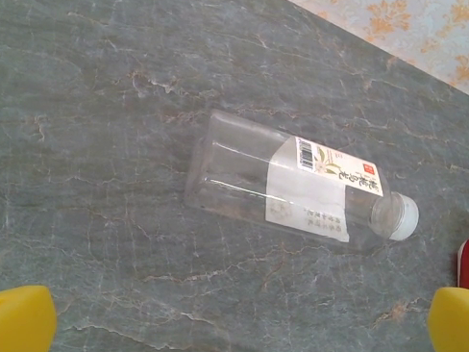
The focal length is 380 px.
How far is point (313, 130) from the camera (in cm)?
38.0
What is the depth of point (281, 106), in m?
0.378
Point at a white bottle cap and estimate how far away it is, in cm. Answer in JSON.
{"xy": [408, 219], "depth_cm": 31.3}
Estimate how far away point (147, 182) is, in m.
0.285
